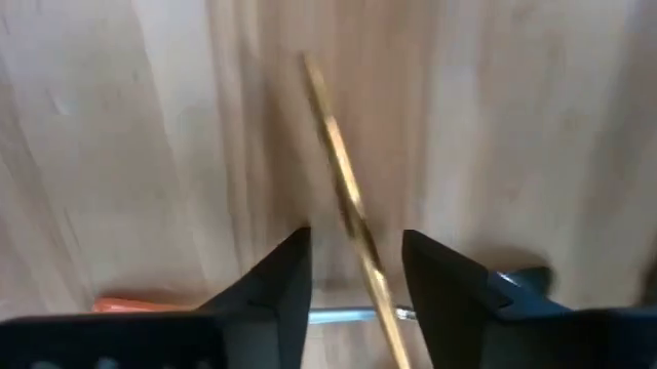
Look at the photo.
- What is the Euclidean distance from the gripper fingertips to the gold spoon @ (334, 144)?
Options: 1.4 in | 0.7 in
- 1.4 in
